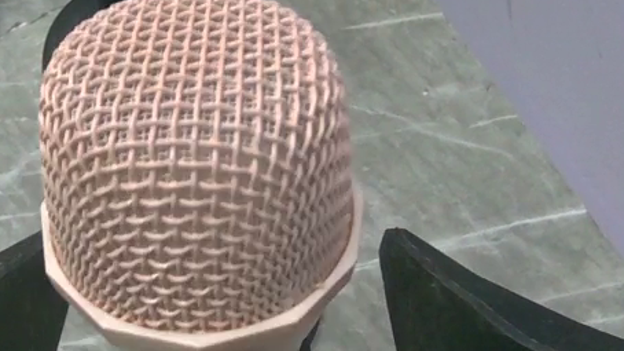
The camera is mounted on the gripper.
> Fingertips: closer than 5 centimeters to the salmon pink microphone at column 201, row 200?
No.
